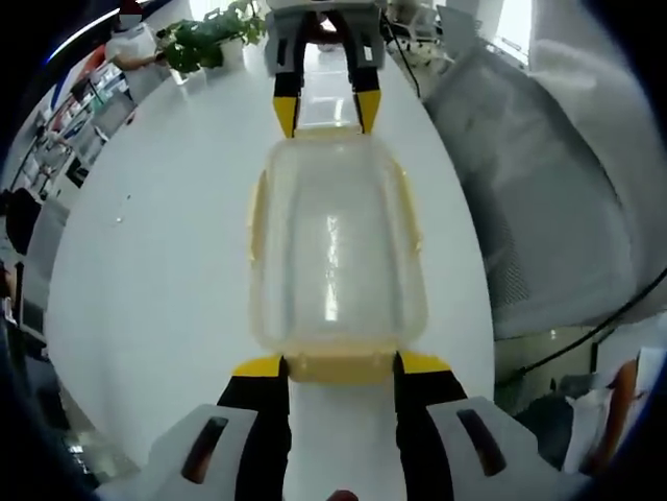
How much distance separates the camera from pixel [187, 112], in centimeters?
39.1 centimeters

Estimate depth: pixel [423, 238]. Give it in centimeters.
23.1 centimeters

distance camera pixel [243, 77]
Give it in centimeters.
44.0 centimeters

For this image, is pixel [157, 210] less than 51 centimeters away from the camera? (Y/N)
Y

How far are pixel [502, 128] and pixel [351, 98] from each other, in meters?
0.272 meters

